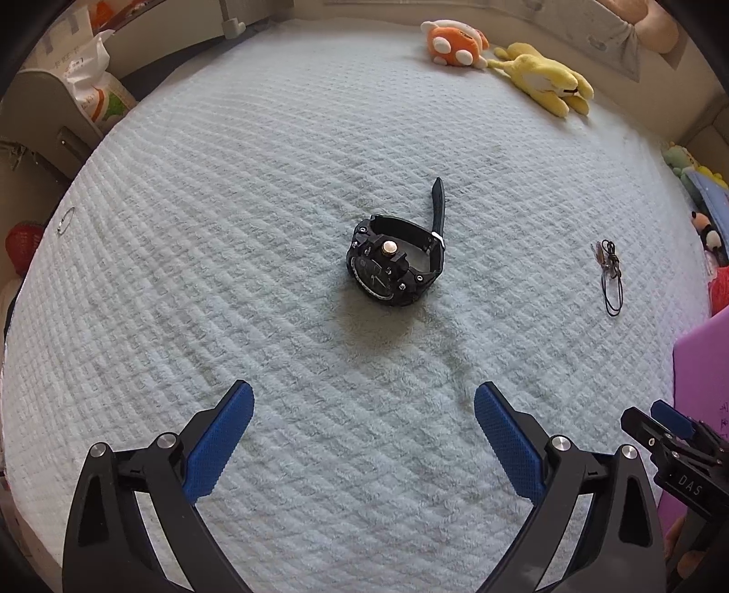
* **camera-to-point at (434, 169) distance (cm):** 25.7
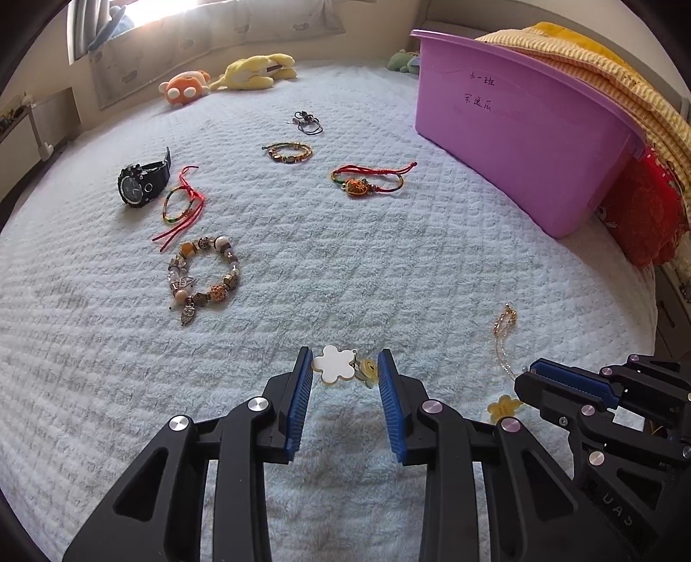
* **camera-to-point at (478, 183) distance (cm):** 27.9
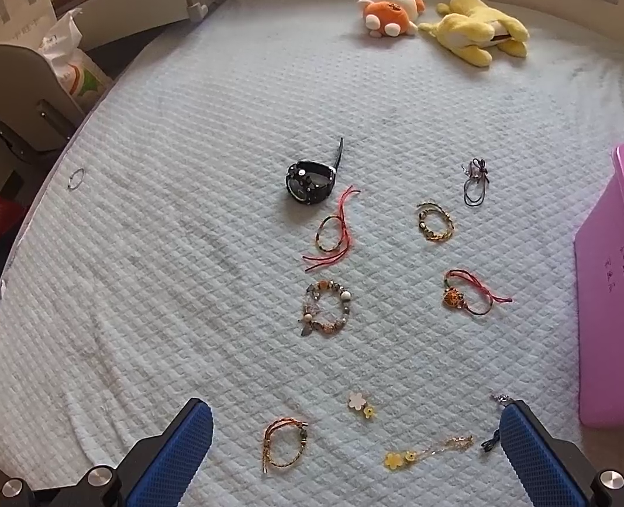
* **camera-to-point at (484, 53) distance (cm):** 65.3
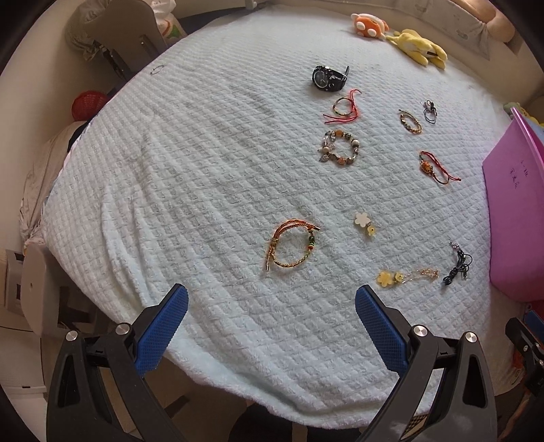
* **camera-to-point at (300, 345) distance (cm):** 20.4
